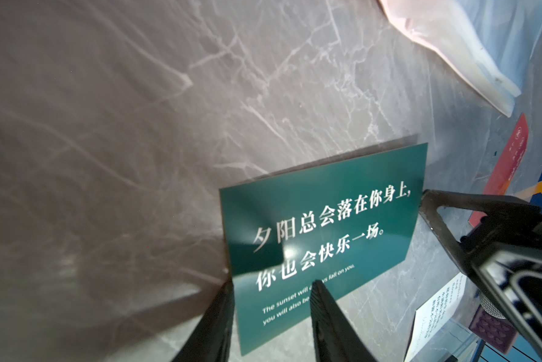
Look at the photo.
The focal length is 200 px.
Along the approach vector, what's the offset from the TCP to the green card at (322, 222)? Use inches.
=> 1.2 inches
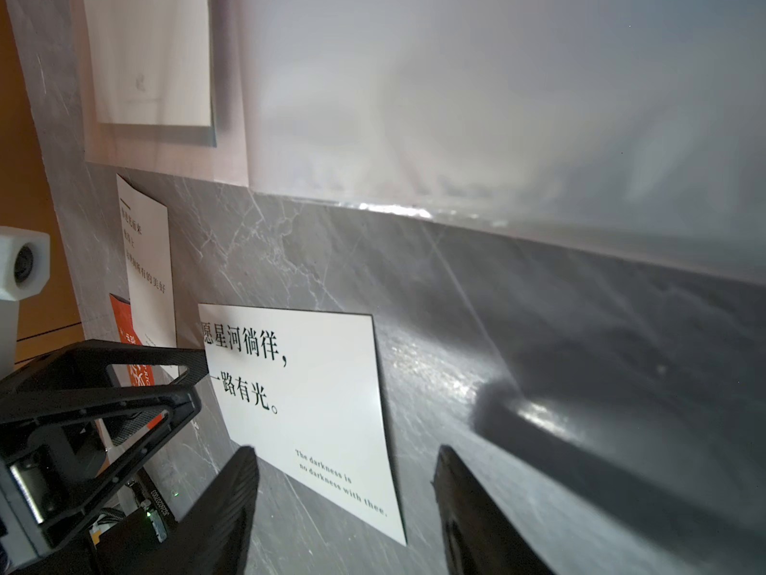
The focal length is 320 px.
Along the approach vector, what's the offset from the TCP to the white card at (301, 407)? Use inches.
=> 2.2 inches
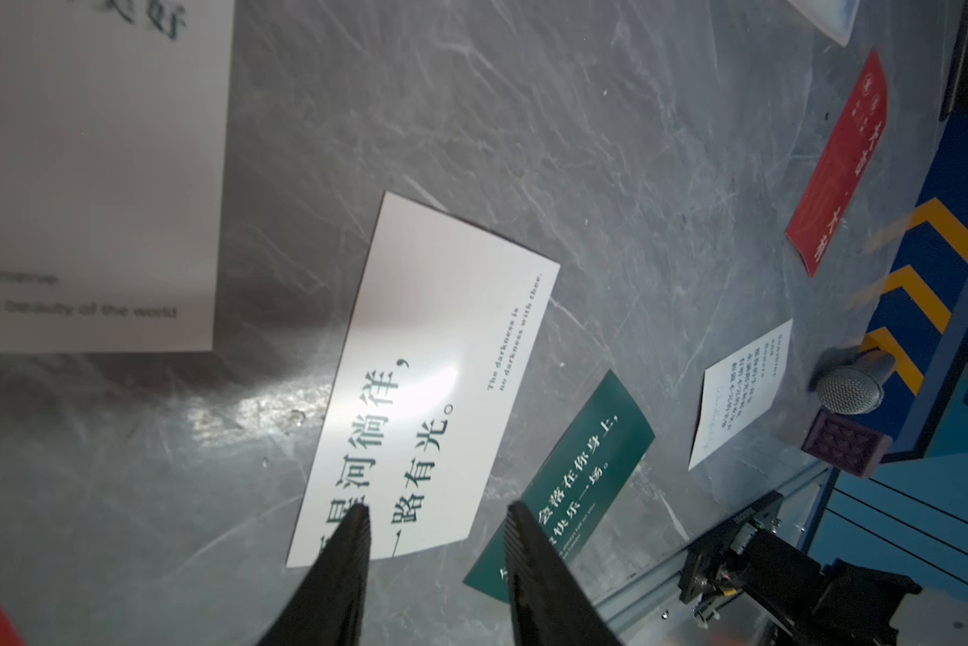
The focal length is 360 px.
Along the approach vector, what's the offset from the TCP to the red card at (851, 146)? Use inches.
=> 10.2 inches
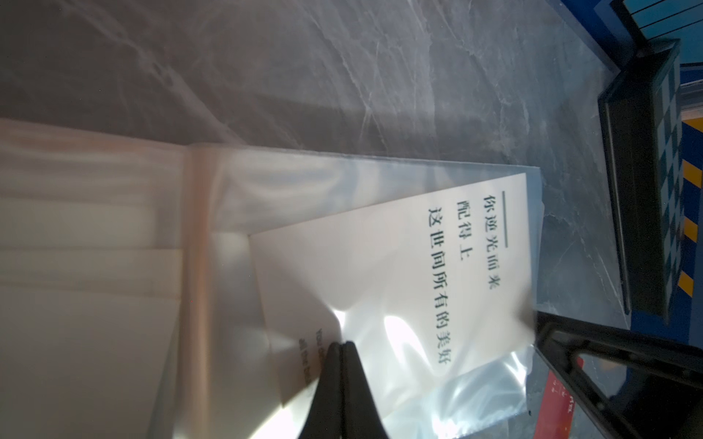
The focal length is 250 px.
Along the approach vector, what's the offset from the TCP to the red card? Use inches.
=> 3.2 inches
